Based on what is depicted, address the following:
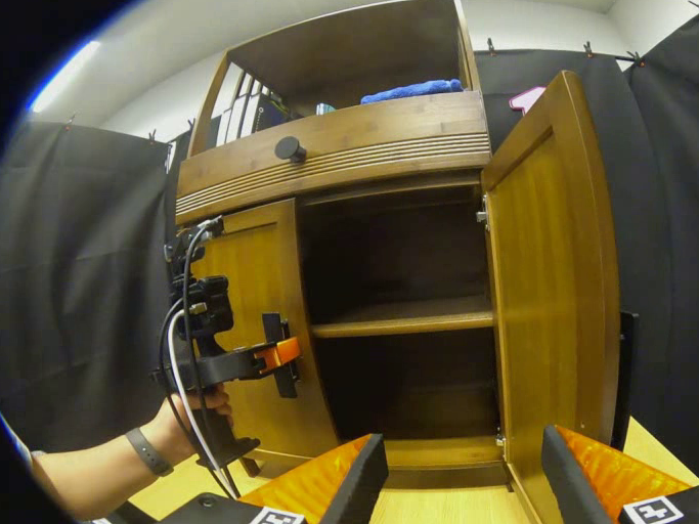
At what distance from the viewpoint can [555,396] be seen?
0.20 meters

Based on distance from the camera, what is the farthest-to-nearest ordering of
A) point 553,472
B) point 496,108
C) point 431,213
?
point 496,108, point 431,213, point 553,472

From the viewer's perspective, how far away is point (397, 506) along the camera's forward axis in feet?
1.52

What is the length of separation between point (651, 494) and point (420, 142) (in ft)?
1.51

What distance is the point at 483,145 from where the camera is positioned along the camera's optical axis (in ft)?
1.30

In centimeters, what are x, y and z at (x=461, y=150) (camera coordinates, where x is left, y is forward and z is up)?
(-13.9, 40.4, 17.5)

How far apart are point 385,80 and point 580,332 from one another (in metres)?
0.91

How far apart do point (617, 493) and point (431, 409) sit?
753mm

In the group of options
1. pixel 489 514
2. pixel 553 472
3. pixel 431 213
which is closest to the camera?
pixel 553 472

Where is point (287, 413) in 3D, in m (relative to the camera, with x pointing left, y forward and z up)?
(0.122, 0.491, -0.277)

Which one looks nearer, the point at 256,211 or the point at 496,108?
the point at 256,211

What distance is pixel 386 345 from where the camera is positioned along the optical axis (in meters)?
0.86

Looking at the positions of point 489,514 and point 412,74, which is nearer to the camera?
point 489,514

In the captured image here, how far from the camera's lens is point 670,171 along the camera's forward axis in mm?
617

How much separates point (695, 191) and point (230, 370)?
3.880ft

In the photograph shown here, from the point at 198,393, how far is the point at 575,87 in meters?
0.37

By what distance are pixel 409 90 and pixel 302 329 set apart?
43.9cm

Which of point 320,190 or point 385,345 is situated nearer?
point 320,190

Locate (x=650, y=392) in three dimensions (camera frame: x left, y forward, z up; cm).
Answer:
(-94.3, 63.9, -47.6)

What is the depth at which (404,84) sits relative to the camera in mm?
814

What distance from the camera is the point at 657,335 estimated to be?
2.150 feet

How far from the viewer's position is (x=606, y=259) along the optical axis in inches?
4.80

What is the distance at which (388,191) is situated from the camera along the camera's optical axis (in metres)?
0.45
